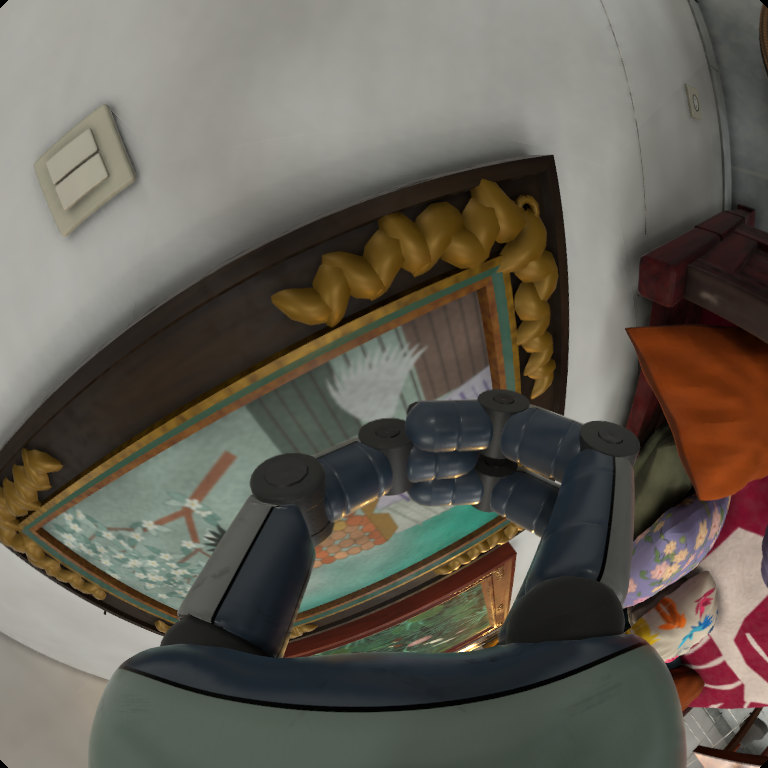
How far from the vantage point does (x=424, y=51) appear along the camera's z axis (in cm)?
18.8

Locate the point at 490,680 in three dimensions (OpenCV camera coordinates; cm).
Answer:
(1.1, 3.1, 2.3)

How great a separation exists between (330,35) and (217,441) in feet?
1.33

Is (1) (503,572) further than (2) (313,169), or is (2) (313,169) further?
(1) (503,572)

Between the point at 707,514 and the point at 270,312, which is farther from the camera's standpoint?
the point at 707,514

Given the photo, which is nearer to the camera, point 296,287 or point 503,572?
point 296,287

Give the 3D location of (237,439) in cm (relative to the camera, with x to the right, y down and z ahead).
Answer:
(-15.1, 5.7, 30.8)

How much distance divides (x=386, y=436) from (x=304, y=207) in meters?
0.23

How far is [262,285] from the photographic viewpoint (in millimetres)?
234

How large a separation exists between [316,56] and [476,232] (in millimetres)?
217

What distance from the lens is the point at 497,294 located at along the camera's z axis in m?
0.32

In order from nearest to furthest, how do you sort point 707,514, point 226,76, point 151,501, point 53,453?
point 226,76 → point 53,453 → point 151,501 → point 707,514

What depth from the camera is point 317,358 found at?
282mm

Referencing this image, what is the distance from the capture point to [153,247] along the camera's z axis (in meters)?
0.21

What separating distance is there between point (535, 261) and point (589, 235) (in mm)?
176

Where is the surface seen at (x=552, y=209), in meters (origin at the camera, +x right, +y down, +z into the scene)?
(0.178, -0.184, 0.276)

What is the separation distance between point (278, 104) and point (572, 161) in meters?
0.35

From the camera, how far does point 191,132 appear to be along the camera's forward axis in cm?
17.2

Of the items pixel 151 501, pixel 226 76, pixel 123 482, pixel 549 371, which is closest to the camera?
pixel 226 76

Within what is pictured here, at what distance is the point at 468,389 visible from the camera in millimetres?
389

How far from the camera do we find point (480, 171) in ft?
0.77

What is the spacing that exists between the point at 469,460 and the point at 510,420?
0.02m

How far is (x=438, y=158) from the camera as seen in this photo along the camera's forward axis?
0.25 meters
